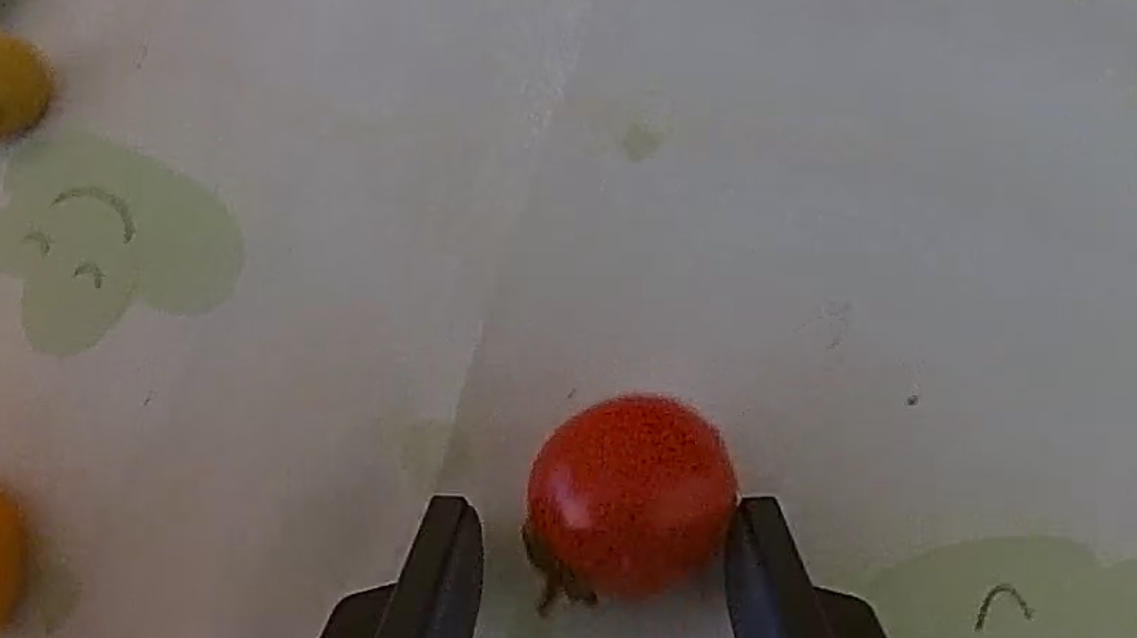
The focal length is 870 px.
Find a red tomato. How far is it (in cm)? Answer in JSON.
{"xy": [632, 494], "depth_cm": 11.0}
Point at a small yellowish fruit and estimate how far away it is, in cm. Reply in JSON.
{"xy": [0, 85], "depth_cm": 14.9}
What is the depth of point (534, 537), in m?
0.128
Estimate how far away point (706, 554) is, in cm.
11.5
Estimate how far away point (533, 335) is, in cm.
13.9
